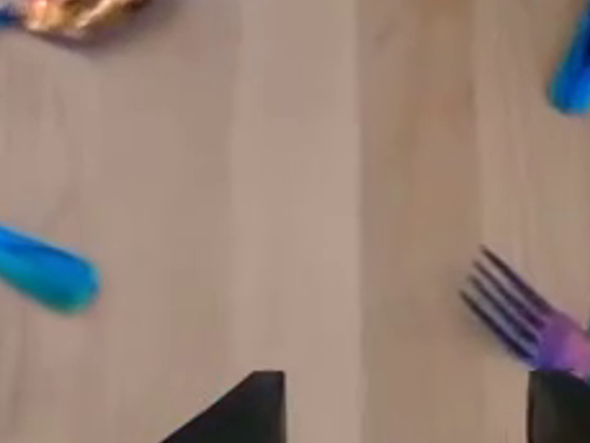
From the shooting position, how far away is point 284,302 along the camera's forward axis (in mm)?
295

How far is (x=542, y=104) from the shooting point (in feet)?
1.095

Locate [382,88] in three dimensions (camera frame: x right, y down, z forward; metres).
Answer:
(0.034, -0.051, 0.323)

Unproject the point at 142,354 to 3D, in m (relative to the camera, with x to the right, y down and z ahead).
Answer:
(-0.051, 0.045, 0.282)

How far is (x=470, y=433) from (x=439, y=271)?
0.060 metres

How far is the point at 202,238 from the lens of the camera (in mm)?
296

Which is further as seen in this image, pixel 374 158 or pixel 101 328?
pixel 374 158

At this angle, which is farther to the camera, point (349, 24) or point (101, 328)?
point (349, 24)

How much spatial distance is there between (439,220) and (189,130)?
9.8cm

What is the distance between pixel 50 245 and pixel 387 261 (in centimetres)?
11.8

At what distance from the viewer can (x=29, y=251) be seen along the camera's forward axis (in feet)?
0.931

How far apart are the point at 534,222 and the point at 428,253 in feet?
0.150

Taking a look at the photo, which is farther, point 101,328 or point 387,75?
point 387,75

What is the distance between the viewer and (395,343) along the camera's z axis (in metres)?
0.297

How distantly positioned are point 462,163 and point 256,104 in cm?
8.2

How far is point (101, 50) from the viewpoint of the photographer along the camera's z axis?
0.308 meters

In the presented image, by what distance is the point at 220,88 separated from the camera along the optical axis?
312mm

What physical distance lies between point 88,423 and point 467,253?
147mm

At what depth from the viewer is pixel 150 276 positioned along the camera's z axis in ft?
0.949

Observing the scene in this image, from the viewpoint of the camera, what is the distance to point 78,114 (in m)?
0.300

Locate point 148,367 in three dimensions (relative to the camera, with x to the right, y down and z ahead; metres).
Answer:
(-0.049, 0.049, 0.281)
